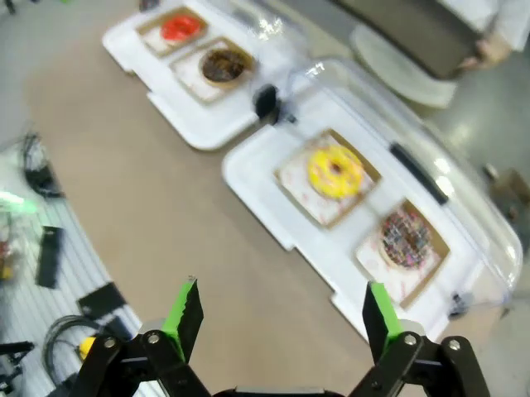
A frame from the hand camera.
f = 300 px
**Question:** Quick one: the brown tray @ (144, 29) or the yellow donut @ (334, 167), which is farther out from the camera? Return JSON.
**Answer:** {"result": "brown tray"}

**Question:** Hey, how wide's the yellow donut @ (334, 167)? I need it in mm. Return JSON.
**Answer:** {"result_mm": 91}

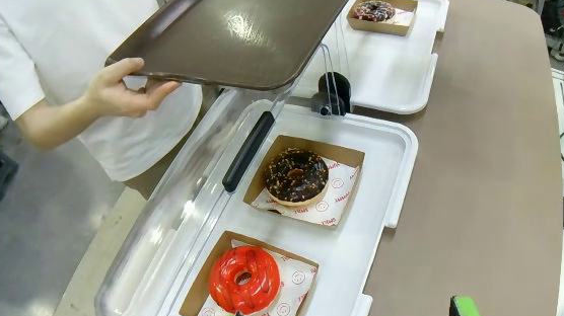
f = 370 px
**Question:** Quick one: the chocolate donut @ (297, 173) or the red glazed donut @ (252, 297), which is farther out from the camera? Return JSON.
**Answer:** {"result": "chocolate donut"}

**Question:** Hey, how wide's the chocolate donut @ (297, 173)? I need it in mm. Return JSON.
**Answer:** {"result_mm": 91}

